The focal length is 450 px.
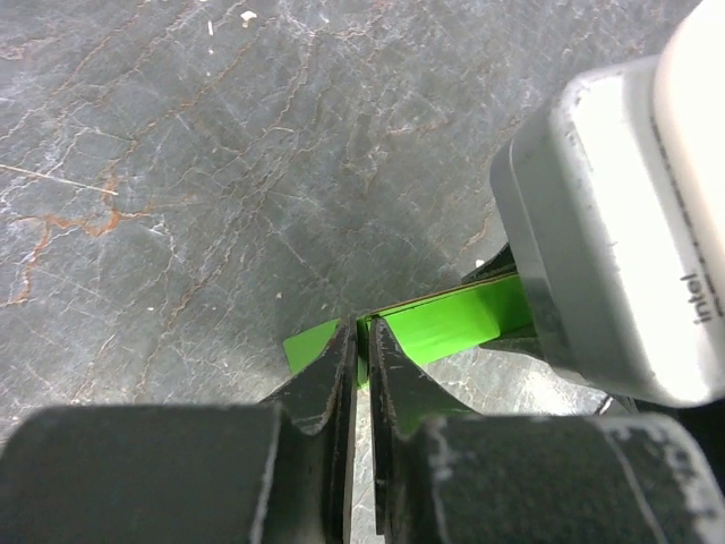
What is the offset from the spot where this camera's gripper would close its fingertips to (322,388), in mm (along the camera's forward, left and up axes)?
(-58, 7, -4)

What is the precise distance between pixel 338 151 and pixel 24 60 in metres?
0.153

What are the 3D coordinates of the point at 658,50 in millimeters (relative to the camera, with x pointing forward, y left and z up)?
(399, -263, 202)

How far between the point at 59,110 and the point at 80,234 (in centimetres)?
5.8

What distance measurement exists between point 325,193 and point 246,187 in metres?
0.044

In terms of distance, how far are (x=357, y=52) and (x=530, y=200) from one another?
9.65 inches

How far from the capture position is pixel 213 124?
232 millimetres

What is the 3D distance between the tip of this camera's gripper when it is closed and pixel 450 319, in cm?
4.4

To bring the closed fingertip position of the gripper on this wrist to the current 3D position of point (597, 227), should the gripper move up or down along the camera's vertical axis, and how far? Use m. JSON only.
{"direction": "up", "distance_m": 0.025}

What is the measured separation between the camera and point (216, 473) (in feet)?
0.127

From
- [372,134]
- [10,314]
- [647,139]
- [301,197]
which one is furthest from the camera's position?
[372,134]

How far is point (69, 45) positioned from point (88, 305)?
12.2 cm

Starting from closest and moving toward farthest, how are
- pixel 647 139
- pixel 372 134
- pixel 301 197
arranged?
pixel 647 139
pixel 301 197
pixel 372 134

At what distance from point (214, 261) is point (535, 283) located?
19.0 cm

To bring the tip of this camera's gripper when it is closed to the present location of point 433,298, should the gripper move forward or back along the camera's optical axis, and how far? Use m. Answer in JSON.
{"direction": "forward", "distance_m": 0.025}

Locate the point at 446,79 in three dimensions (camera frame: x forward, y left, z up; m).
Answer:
(0.297, -0.052, 0.130)

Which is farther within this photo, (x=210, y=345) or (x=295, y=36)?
(x=295, y=36)

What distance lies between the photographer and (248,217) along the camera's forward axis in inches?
9.27

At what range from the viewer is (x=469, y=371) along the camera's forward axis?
28.6 cm

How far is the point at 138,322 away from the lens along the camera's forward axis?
0.210 m

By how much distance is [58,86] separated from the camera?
20.4cm

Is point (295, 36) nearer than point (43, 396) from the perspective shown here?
No

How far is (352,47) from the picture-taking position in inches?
10.61

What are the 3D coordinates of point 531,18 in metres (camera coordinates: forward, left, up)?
(0.335, -0.124, 0.194)

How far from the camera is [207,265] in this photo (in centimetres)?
22.5

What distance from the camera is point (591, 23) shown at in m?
0.364

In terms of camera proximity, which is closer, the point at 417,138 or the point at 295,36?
the point at 295,36
